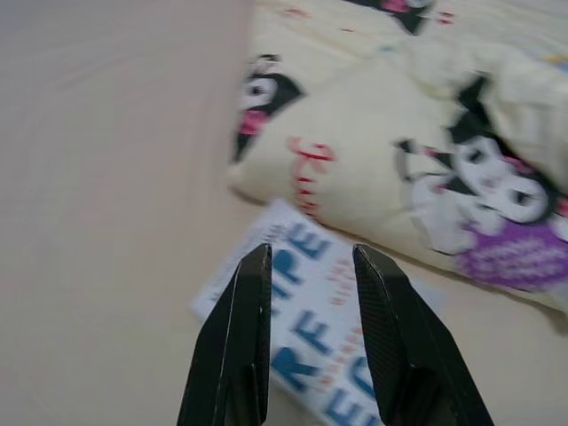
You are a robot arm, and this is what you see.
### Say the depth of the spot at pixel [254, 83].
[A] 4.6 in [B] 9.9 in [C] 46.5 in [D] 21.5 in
[D] 21.5 in

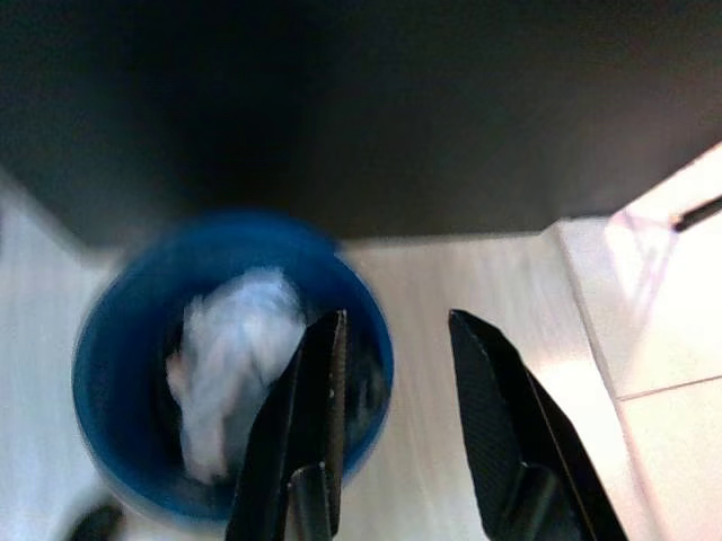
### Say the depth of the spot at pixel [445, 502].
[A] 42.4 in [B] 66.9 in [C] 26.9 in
[C] 26.9 in

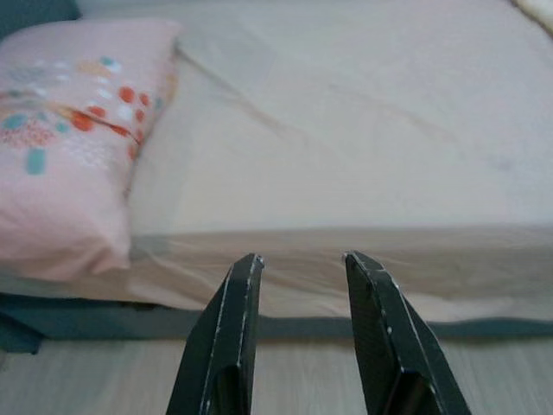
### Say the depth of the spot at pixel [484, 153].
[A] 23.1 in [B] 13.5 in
[A] 23.1 in

